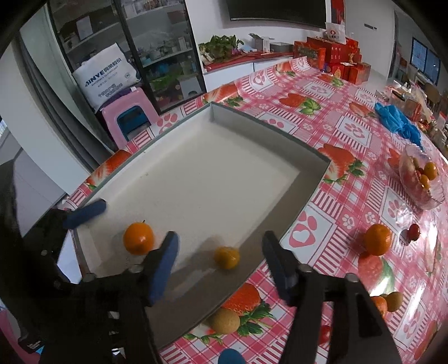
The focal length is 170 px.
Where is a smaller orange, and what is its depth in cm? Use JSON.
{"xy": [227, 257], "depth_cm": 14.8}
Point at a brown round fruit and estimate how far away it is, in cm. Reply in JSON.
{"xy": [224, 321], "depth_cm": 11.6}
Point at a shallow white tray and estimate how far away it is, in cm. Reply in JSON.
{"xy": [207, 168], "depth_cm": 23.1}
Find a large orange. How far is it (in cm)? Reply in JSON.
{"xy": [139, 238], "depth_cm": 15.4}
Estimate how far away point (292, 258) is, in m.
0.081
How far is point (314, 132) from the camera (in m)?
0.249
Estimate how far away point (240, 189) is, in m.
0.206
